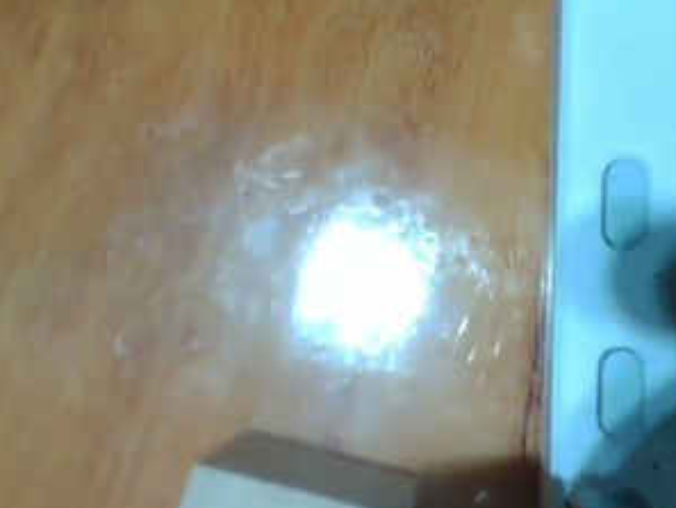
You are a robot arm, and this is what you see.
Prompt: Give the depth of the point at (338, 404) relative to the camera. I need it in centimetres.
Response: ~26.6 cm

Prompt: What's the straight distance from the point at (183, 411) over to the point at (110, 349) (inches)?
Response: ~1.0 in

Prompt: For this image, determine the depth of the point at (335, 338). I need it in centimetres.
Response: ~26.7 cm

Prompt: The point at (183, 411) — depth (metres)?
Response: ~0.272 m

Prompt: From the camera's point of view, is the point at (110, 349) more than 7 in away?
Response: Yes

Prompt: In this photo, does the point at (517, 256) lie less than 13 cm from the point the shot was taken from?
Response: No

